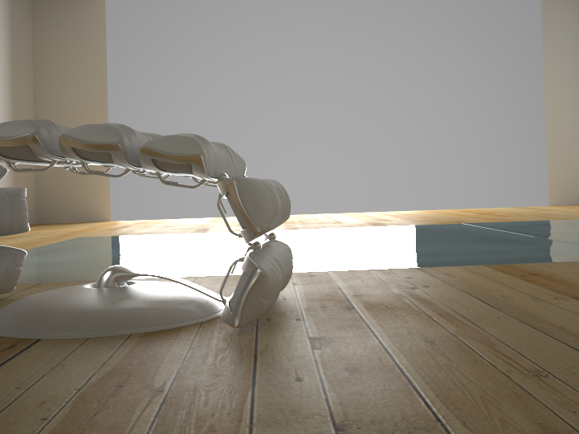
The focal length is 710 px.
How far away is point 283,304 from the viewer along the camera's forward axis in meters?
1.70

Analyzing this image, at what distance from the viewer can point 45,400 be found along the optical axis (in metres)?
0.99

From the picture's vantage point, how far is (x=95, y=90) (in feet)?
23.8

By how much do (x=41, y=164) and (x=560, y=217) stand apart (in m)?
4.26

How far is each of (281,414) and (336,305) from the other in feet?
2.59

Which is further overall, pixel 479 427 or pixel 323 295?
pixel 323 295

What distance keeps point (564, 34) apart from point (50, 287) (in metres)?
6.68

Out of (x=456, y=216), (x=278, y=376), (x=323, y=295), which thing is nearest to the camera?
(x=278, y=376)

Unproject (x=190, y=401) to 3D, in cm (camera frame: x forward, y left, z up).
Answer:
(95, 13, -24)

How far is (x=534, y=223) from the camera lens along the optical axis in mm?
4499

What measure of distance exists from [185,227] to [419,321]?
13.9ft

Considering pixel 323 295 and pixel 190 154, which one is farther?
pixel 323 295

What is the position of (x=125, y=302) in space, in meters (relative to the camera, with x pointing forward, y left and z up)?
(1.51, 0.34, -0.18)

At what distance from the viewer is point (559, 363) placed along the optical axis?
42.0 inches

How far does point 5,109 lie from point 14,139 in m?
5.55

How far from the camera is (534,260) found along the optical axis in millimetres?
2429

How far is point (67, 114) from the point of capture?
23.8ft

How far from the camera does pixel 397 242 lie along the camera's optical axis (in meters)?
3.38

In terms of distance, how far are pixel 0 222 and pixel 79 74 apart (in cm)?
576

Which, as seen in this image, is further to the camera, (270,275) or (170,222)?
(170,222)

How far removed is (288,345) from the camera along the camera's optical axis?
1262mm

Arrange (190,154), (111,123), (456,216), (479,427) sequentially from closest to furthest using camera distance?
(479,427) → (190,154) → (111,123) → (456,216)

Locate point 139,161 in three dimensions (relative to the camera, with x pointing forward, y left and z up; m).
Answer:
(1.49, 0.31, 0.12)
